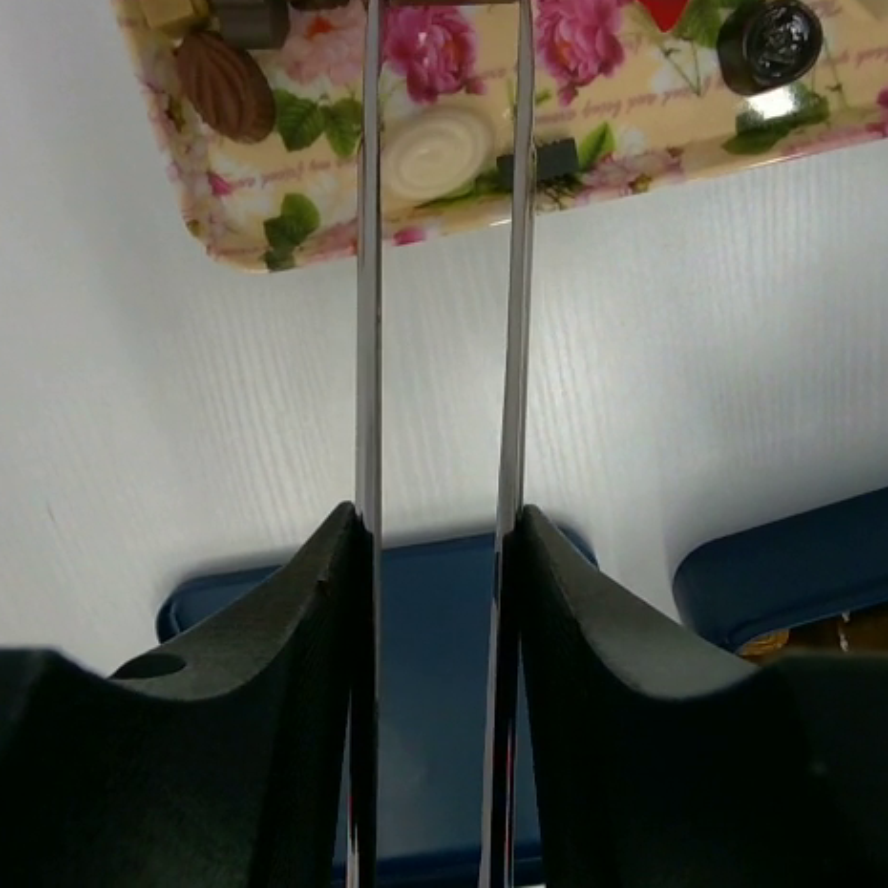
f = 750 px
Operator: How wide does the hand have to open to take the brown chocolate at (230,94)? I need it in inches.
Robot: 0.9 in
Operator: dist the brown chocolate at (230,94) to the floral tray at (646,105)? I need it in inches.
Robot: 5.2 in
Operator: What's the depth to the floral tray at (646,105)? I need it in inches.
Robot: 9.5 in
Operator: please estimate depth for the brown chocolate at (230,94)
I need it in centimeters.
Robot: 22.9 cm
